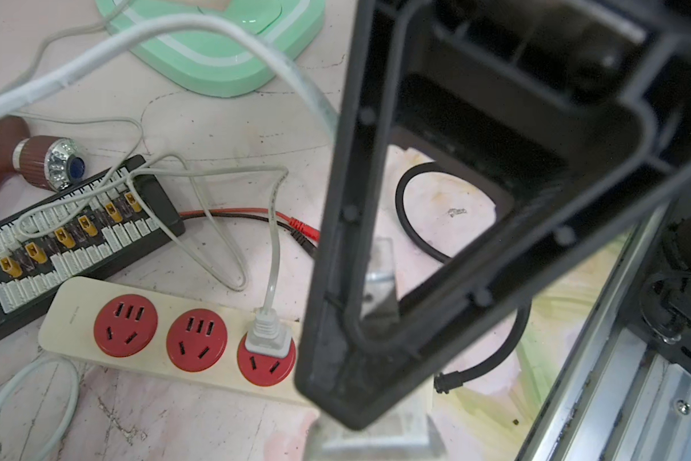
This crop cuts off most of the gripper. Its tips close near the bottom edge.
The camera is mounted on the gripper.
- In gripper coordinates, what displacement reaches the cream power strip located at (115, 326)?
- The fingertips will meet the cream power strip located at (115, 326) after a gripper-frame move of 142 millimeters left, 66 millimeters down and 130 millimeters forward.
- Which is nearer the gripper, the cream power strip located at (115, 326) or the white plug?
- Comparing distances from the fingertips to the white plug and to the cream power strip, the shorter one belongs to the white plug.
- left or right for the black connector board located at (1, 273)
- To bring the tool in line with the black connector board, nudge it left.
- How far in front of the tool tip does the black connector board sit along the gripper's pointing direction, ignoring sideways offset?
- The forward distance from the fingertips along the tool axis to the black connector board is 160 millimeters.
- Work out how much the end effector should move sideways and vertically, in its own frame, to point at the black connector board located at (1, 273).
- The in-plane displacement from the gripper axis to the black connector board located at (1, 273) amounts to 230 millimeters left and 48 millimeters down.
